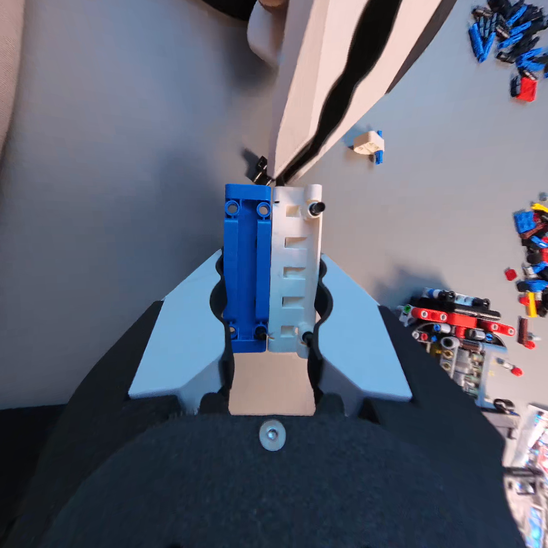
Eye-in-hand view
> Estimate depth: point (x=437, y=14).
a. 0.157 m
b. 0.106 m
b
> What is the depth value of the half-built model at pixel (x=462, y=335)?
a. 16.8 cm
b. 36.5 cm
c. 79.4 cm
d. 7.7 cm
a
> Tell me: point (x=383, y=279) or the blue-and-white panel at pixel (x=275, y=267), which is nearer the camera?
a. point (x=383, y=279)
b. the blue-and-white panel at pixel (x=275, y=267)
b
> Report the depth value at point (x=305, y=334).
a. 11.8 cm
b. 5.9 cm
a
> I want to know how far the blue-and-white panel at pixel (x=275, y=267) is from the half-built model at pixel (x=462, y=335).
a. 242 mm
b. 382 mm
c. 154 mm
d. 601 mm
c
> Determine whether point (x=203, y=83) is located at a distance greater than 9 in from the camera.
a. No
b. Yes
a
